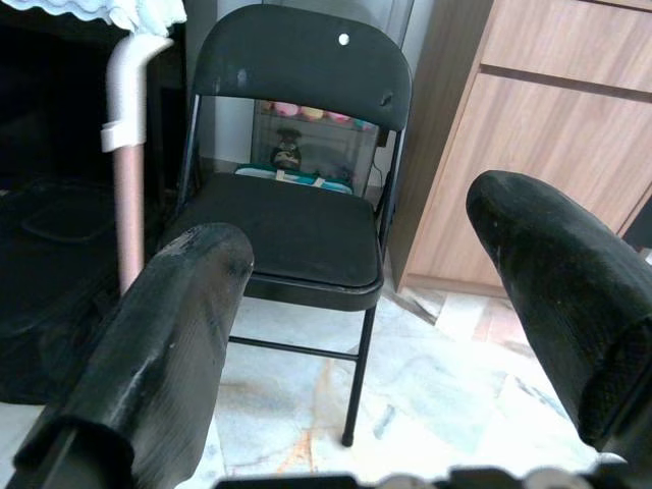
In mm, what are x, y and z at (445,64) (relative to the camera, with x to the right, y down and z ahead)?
(301, -434, 1053)

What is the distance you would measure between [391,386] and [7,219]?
3.044ft

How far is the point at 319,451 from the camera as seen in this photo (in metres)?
0.817

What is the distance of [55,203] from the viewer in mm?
951

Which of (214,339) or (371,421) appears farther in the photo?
(371,421)

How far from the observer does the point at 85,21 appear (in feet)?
2.549

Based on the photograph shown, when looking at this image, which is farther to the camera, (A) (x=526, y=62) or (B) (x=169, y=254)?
(A) (x=526, y=62)

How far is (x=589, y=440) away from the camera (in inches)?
2.80

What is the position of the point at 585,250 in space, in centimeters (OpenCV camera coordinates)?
(4.3, 0.3, 6.8)

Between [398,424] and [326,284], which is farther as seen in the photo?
[398,424]

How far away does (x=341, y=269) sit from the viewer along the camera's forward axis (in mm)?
679

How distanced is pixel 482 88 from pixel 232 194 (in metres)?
0.590

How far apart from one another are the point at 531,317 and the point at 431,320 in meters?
1.136

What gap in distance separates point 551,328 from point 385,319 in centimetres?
109.3

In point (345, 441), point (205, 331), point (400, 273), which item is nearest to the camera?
point (205, 331)

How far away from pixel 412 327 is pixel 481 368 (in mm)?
200

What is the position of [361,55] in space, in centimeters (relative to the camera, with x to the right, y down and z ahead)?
(6.2, -33.4, 77.0)

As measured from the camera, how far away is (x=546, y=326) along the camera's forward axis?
0.245 ft

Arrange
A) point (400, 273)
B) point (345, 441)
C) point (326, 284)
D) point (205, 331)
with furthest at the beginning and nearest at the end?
point (400, 273), point (345, 441), point (326, 284), point (205, 331)

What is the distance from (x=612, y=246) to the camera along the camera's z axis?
0.067 metres

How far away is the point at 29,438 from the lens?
6.4 centimetres

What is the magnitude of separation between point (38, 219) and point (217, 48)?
0.549m

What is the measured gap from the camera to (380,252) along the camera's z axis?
0.759m
